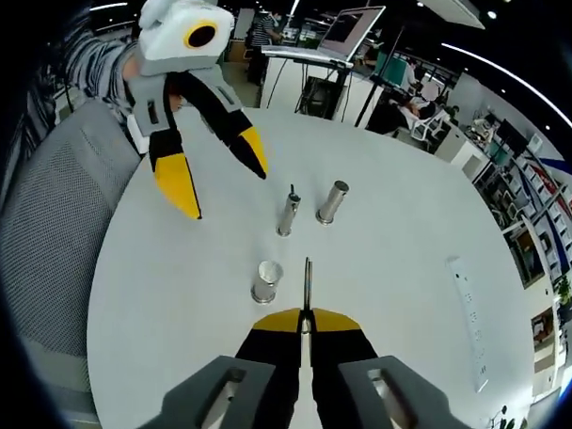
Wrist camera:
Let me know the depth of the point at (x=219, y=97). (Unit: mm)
153mm
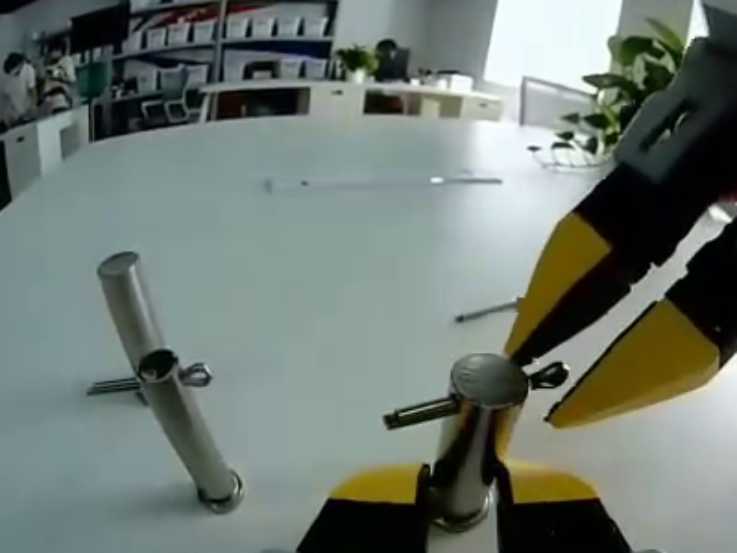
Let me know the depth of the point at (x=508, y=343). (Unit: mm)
112mm
